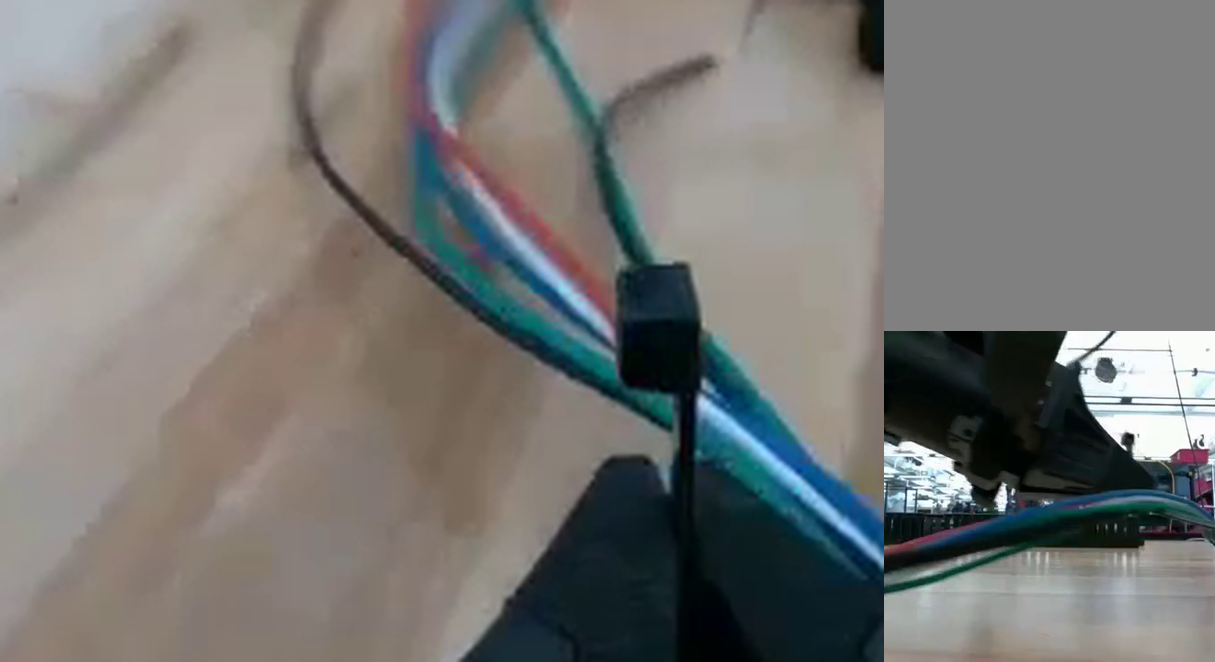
depth of the spot at (155, 62) ... 27.4 cm.
more distant: the spot at (273, 23) or the spot at (152, 588) ... The spot at (273, 23).
the spot at (753, 599) z distance from camera ... 7.5 cm.
the spot at (52, 595) camera distance ... 16.5 cm.
the spot at (255, 588) range from camera ... 16.7 cm.
